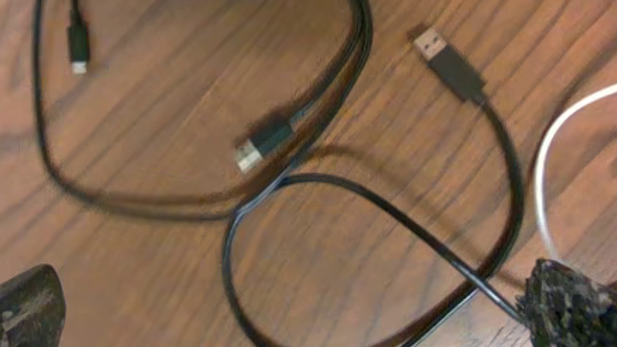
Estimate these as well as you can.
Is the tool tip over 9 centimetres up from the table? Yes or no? Yes
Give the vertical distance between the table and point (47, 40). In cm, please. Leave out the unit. 0.0
